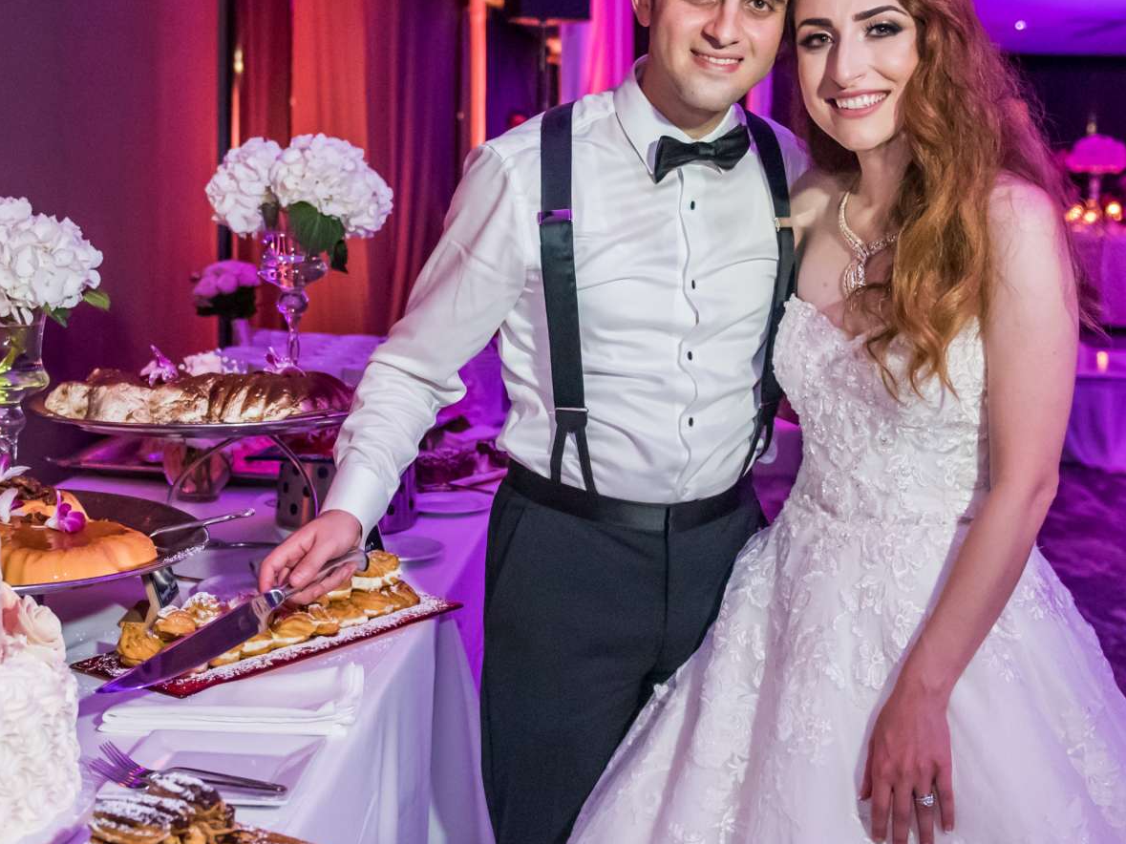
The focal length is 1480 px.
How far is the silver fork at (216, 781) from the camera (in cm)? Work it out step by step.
Opposite edges: (90, 759), (276, 801)
Real span ~ 17.8 cm
Span in the image = sqrt((276 - 90)**2 + (801 - 759)**2) = 191 px
Depth = focal length * real span / span in the image = 1480 * 17.8 / 191 = 137.9 cm
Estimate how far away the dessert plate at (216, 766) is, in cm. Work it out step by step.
Opposite edges: (129, 755), (310, 761)
Real span ~ 18.4 cm
Span in the image = sqrt((310 - 129)**2 + (761 - 755)**2) = 181 px
Depth = focal length * real span / span in the image = 1480 * 18.4 / 181 = 150.5 cm
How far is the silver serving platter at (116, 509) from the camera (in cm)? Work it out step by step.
Opposite edges: (0, 548), (207, 531)
Real span ~ 28.4 cm
Span in the image = sqrt((207 - 0)**2 + (548 - 531)**2) = 208 px
Depth = focal length * real span / span in the image = 1480 * 28.4 / 208 = 202.1 cm
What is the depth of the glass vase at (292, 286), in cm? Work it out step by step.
Opposite edges: (263, 230), (298, 366)
Real span ~ 26.6 cm
Span in the image = sqrt((298 - 263)**2 + (366 - 230)**2) = 140 px
Depth = focal length * real span / span in the image = 1480 * 26.6 / 140 = 281.2 cm
